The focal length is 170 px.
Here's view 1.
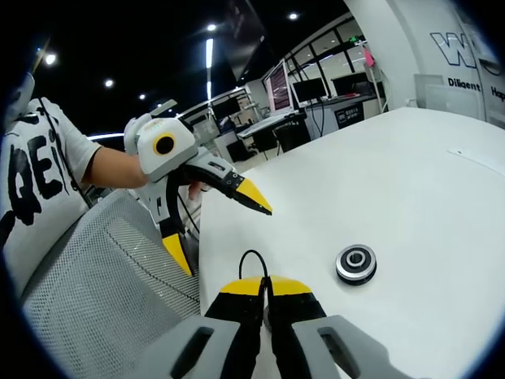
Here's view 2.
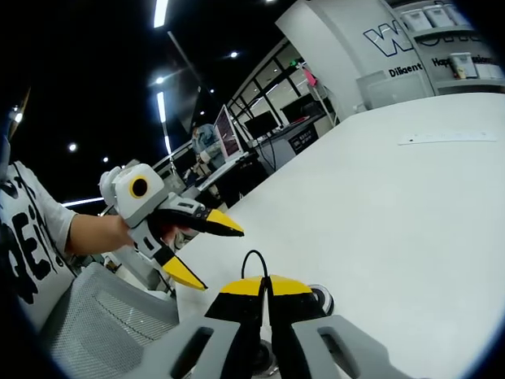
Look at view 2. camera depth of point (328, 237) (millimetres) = 216
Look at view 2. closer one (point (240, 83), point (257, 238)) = point (257, 238)
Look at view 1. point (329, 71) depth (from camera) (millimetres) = 3002
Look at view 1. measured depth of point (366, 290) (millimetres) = 113
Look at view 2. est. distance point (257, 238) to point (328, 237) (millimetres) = 149
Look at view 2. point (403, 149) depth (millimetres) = 261
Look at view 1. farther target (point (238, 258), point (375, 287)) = point (238, 258)
